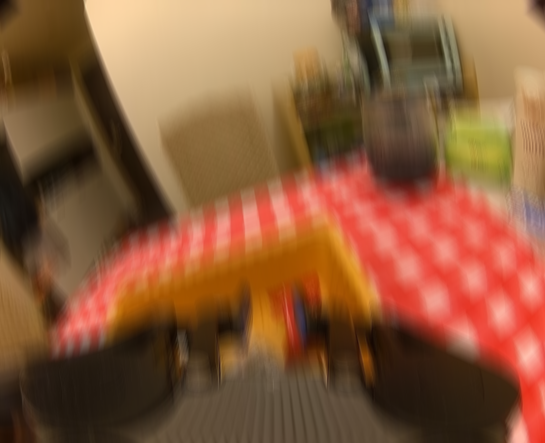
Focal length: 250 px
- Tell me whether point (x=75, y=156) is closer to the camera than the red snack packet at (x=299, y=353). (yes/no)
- no
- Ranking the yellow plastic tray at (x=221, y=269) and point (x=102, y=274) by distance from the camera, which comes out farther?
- point (x=102, y=274)
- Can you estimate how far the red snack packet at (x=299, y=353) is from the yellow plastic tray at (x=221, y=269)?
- 4.8 inches
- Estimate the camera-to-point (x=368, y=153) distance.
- 14.8 inches
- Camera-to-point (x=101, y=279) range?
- 17.9 inches
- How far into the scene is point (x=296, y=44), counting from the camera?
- 37.2 inches
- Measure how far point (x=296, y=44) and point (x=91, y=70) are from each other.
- 104.7 inches
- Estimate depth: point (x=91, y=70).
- 76.0 inches
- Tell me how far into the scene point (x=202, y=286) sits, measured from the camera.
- 10.8 inches
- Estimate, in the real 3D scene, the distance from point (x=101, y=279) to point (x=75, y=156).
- 101.9 inches
